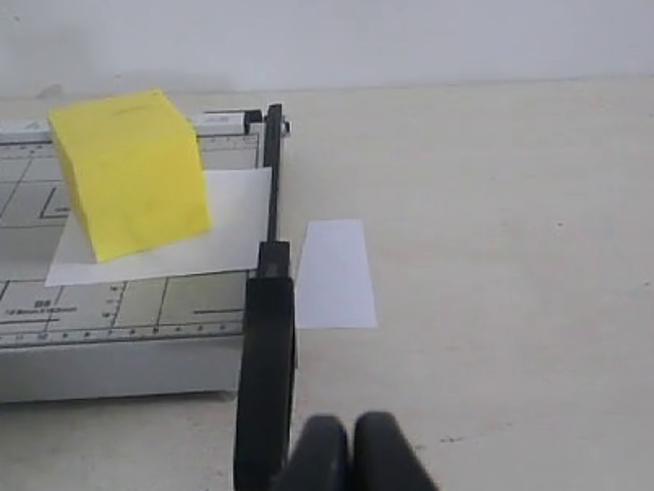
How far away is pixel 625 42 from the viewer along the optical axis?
2.129 feet

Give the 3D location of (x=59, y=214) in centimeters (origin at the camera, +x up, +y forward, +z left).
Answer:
(1.7, 45.2, 14.9)

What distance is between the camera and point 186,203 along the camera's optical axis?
0.418 meters

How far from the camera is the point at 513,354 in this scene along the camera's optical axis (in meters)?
0.398

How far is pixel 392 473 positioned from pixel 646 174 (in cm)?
49.3

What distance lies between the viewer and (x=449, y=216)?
505 millimetres

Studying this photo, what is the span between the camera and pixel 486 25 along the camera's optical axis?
64.2 cm

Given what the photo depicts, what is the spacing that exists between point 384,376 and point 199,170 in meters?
0.140

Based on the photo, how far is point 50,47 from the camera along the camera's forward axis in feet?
2.165

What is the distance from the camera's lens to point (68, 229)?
1.441 feet

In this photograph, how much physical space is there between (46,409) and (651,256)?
1.107ft

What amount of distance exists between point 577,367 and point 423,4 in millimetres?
352

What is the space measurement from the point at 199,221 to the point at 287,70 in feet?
0.905

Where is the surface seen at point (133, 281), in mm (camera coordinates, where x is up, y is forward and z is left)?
(-18, 397, 95)

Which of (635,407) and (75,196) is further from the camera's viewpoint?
(75,196)

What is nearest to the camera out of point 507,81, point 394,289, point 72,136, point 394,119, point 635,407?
point 635,407

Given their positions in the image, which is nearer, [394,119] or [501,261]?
[501,261]

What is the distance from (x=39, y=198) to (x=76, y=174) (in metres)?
0.098

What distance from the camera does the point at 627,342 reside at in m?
0.400

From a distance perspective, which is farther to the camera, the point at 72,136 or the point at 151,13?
the point at 151,13

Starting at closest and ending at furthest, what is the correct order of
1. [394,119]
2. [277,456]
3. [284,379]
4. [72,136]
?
1. [277,456]
2. [284,379]
3. [72,136]
4. [394,119]

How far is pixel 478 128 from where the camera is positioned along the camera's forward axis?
605 mm

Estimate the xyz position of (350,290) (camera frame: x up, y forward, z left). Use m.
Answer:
(-0.025, 0.445, -0.013)
